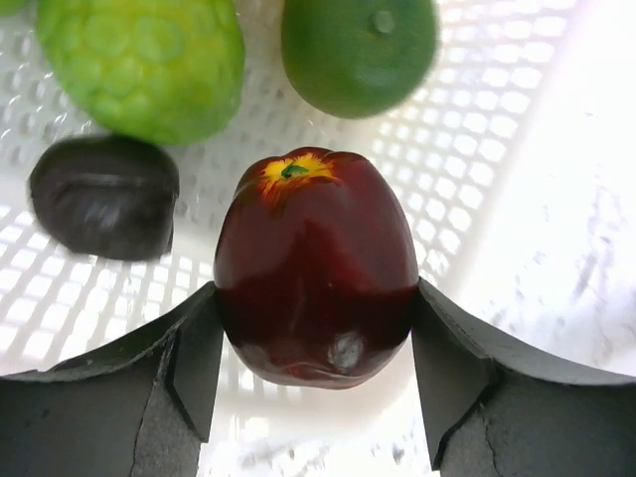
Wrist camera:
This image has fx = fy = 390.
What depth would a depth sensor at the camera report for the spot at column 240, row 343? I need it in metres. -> 0.127 m
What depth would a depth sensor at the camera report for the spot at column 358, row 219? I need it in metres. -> 0.109 m
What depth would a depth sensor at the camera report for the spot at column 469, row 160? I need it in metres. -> 0.263 m
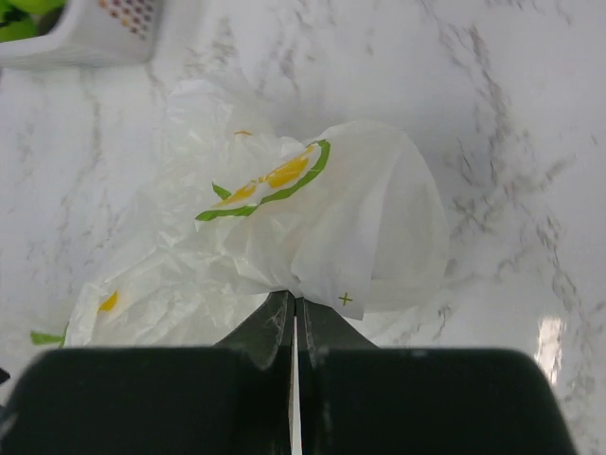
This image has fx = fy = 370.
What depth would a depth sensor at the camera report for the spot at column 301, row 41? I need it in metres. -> 0.316 m
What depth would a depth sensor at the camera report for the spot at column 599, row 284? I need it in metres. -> 0.209 m
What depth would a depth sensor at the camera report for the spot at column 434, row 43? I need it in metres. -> 0.265 m
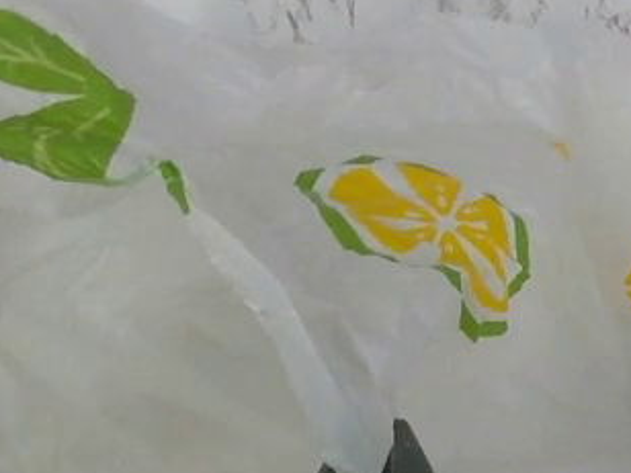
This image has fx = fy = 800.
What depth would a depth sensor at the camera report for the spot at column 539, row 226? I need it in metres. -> 0.341 m
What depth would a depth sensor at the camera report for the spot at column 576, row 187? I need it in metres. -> 0.349 m
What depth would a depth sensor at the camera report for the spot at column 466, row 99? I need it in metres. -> 0.364 m
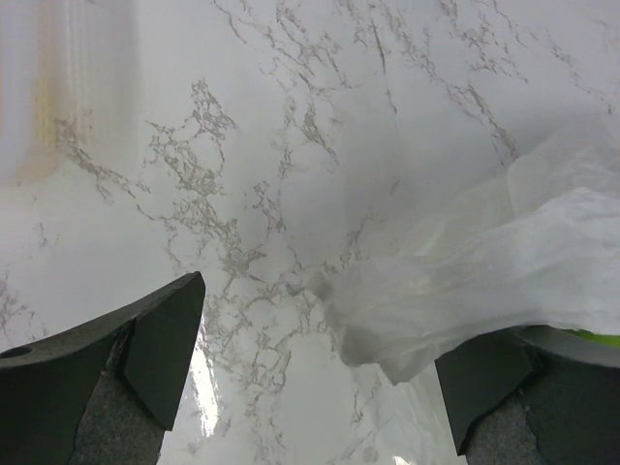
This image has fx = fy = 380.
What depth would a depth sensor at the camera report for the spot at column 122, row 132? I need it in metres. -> 0.289 m
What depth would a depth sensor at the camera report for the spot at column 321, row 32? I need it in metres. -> 0.316 m
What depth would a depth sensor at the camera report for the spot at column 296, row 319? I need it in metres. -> 0.293 m
